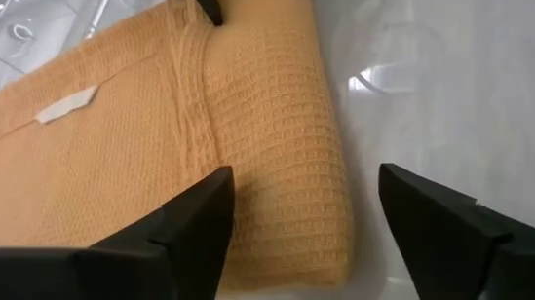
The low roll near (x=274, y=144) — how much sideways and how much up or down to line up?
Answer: left by 1.1 centimetres; up by 0.7 centimetres
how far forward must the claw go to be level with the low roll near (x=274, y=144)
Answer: 1.7 centimetres
